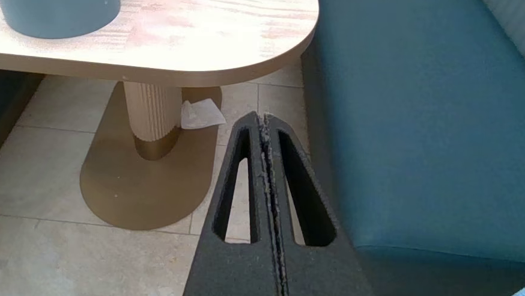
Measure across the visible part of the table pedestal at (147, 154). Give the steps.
True size ≈ 37.6 cm
Endpoints: (90, 148), (213, 162)
Size in pixels = √((213 − 90)² + (162 − 148)²) = 124 px
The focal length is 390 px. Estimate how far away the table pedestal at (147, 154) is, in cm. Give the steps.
Distance = focal length × true size / size in pixels = 390 × 37.6 / 124 = 118.3 cm
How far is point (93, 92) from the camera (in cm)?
134.3
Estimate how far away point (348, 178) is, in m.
0.678
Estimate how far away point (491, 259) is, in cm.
59.6
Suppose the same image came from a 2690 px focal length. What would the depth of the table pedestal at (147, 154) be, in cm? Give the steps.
Distance = focal length × true size / size in pixels = 2690 × 37.6 / 124 = 815.7 cm
